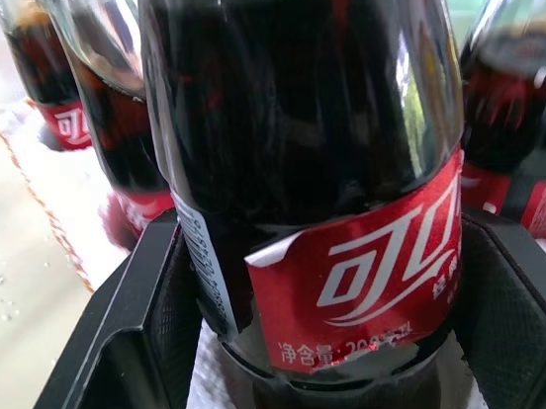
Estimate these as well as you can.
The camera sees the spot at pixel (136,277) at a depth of 6.4 centimeters.
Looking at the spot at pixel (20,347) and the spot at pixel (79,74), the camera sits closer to the spot at pixel (79,74).
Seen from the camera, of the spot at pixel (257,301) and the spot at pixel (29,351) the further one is the spot at pixel (29,351).
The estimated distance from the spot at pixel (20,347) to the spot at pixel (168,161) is 23.6 centimeters.
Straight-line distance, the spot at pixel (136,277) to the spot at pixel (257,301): 2.1 centimeters.
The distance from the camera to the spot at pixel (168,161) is 6.0 centimeters.
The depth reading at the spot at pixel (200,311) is 7.5 centimeters.
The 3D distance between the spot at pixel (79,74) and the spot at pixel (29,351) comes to 19.7 centimeters.
